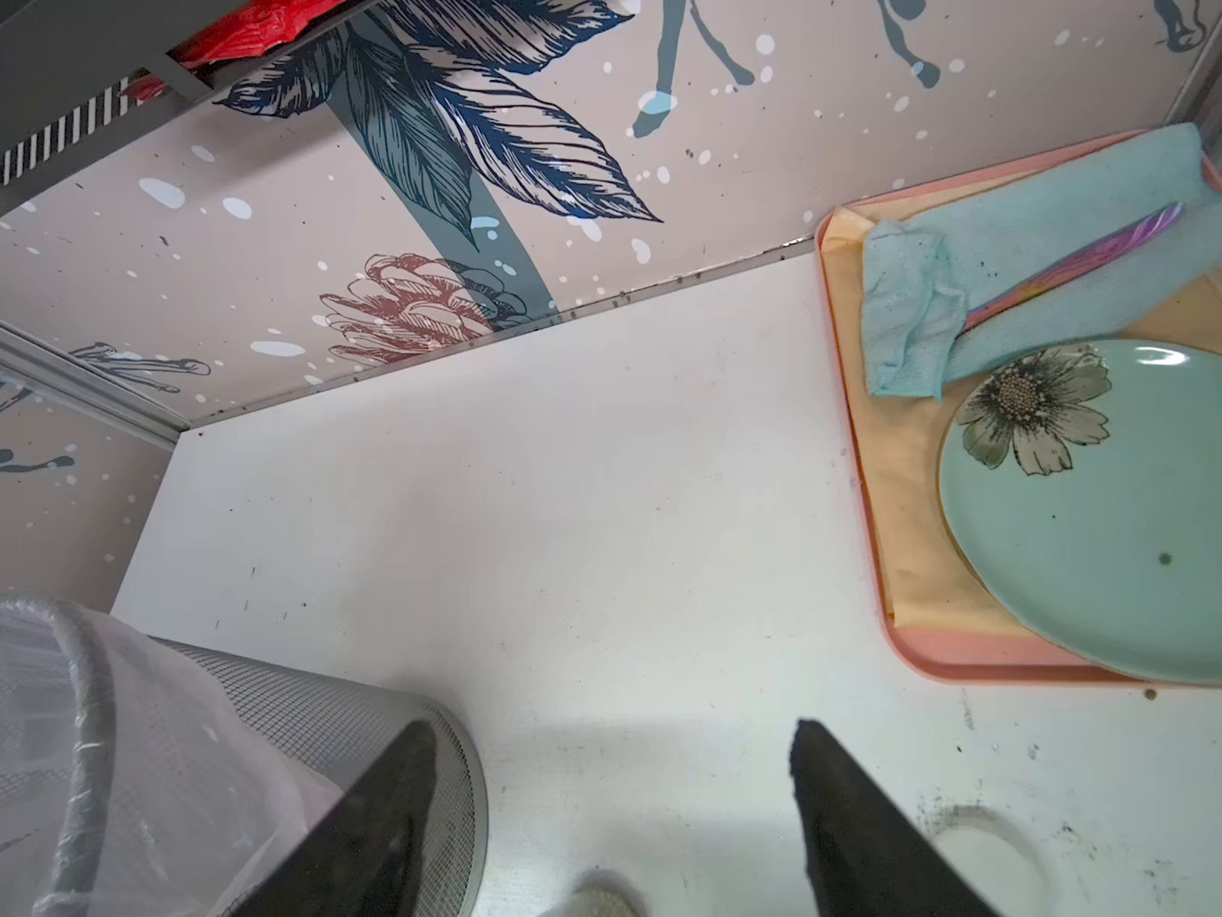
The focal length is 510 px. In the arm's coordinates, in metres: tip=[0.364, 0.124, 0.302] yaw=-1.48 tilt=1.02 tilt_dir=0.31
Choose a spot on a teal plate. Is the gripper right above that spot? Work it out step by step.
Teal plate: at (1142, 469)
Going straight down, the gripper lands at: (759, 762)
Error right in the picture ≈ 0.248 m
Error up in the picture ≈ 0.145 m
Picture right, in the arm's axes = (cos(yaw), sin(yaw)) = (cos(-1.48), sin(-1.48)) = (0.091, -0.996)
Picture up, in the arm's axes = (-sin(yaw), cos(yaw)) = (0.996, 0.091)
Move = error right × picture right + error up × picture up = 0.248 × (0.091, -0.996) + 0.145 × (0.996, 0.091) = (0.167, -0.234) m
Goal = tip + move = (0.364, 0.124) + (0.167, -0.234) = (0.531, -0.110) m
Length of the move = √(0.167² + (-0.234)²) = 0.287 m
Lined up (within 0.02 m)? 0.287 ≥ 0.02, so no
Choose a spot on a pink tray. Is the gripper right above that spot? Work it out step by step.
Pink tray: at (948, 657)
Going straight down, the gripper lands at: (759, 762)
Error right in the picture ≈ 0.121 m
Error up in the picture ≈ 0.053 m
Picture right, in the arm's axes = (cos(yaw), sin(yaw)) = (cos(-1.48), sin(-1.48)) = (0.091, -0.996)
Picture up, in the arm's axes = (-sin(yaw), cos(yaw)) = (0.996, 0.091)
Move = error right × picture right + error up × picture up = 0.121 × (0.091, -0.996) + 0.053 × (0.996, 0.091) = (0.064, -0.116) m
Goal = tip + move = (0.364, 0.124) + (0.064, -0.116) = (0.428, 0.008) m
Length of the move = √(0.064² + (-0.116)²) = 0.132 m
Lined up (within 0.02 m)? 0.132 ≥ 0.02, so no
